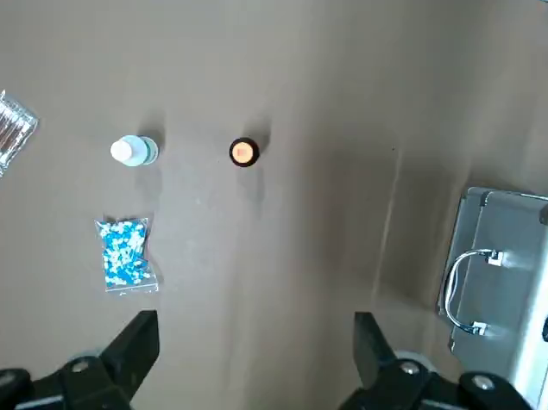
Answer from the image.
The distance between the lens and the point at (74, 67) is 0.537 m.
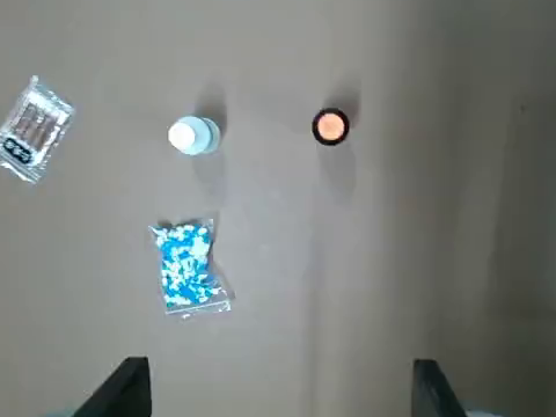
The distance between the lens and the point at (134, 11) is 0.596 m.
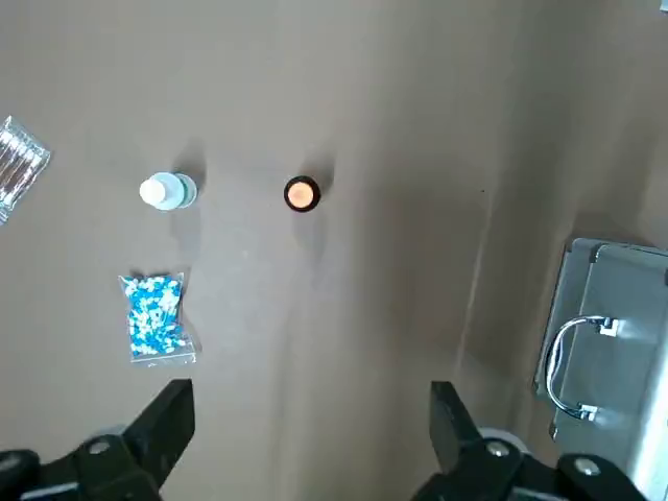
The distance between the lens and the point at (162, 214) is 0.560 m.
